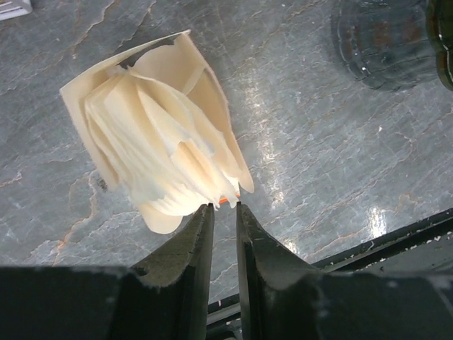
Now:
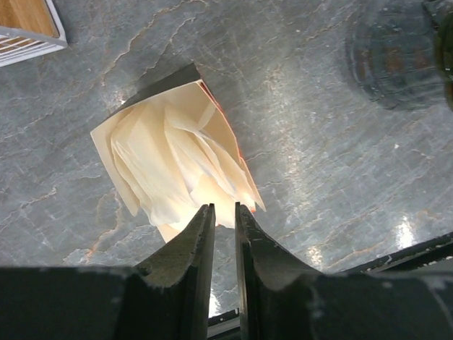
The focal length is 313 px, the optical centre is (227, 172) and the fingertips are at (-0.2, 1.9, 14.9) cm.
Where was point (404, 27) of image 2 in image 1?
[391, 2]
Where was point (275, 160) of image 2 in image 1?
[260, 142]
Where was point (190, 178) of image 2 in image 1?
[174, 150]
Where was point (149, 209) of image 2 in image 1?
[129, 184]
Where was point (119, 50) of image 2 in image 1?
[92, 18]
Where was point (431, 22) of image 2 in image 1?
out of view
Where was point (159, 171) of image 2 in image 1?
[140, 141]
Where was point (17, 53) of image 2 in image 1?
out of view
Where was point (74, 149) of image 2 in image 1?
[41, 129]
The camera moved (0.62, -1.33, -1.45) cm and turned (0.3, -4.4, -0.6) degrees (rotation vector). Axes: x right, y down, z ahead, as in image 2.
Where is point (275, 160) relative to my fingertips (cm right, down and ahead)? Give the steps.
Match in image 1: (260, 142)
Lens distortion: small
Without the rotation = (260, 142) rotated by (-0.3, 4.4, 0.6) degrees = (285, 144)
Shift in y = 144 - 160 = -16 px
Pixels from centre = 144 - 172 = -28 px
Depth = (focal length · move down - pixels from centre · move ahead) / shift = (313 · (-1.33) - (-28) · (-1.45)) / (-16) = (-416.29 - 40.6) / (-16) = -456.89 / (-16) = 28.6 cm
Right of the camera = (x - centre x) · depth / focal length = (275 - 227) · 28.6 / 313 = 4.4 cm
Down from the camera = (y - centre y) · depth / focal length = (160 - 172) · 28.6 / 313 = -1.1 cm
Offset = (right, down, depth) - fingertips = (4.4, -1.1, 28.6) - (-0.2, 1.9, 14.9) = (4.6, -3.0, 13.7) cm
Is that point where the fingertips would close? no
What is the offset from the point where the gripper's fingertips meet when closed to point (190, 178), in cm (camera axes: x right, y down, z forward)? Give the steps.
Match in image 1: (174, 150)
Lens distortion: small
Without the rotation = (174, 150) rotated by (-0.3, 4.4, 0.6) degrees = (199, 151)
Shift in y = 151 - 178 = -27 px
Pixels from centre = 151 - 172 = -21 px
Depth = (focal length · move down - pixels from centre · move ahead) / shift = (313 · (-1.33) - (-21) · (-1.45)) / (-27) = (-416.29 - 30.45) / (-27) = -446.74 / (-27) = 16.5 cm
Right of the camera = (x - centre x) · depth / focal length = (190 - 227) · 16.5 / 313 = -2.0 cm
Down from the camera = (y - centre y) · depth / focal length = (178 - 172) · 16.5 / 313 = 0.3 cm
Offset = (right, down, depth) - fingertips = (-2.0, 0.3, 16.5) - (-0.2, 1.9, 14.9) = (-1.8, -1.6, 1.6) cm
Is that point where the fingertips would close? no
